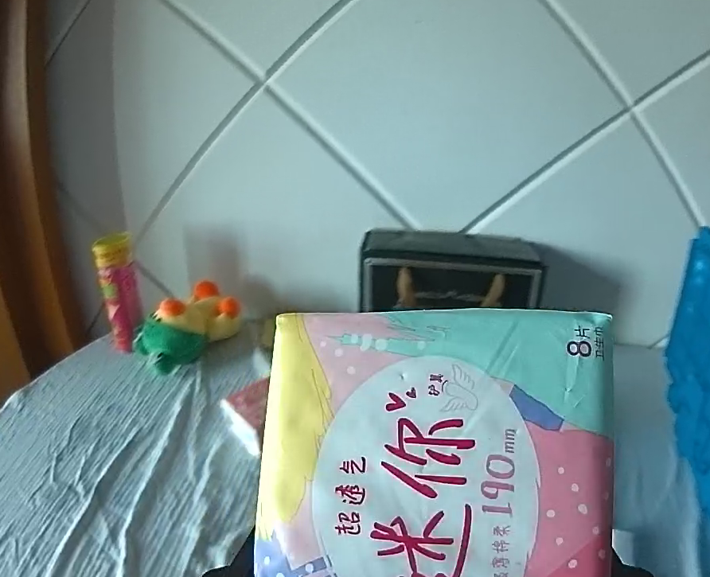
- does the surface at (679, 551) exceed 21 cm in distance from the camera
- yep
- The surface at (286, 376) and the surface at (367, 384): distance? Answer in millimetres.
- about 17 mm
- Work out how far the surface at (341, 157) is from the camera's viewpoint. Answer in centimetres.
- about 78.9 cm
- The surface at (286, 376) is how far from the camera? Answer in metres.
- about 0.093 m
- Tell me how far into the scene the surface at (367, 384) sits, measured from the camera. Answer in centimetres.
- about 8.7 cm
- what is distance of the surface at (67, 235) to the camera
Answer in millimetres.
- about 880 mm
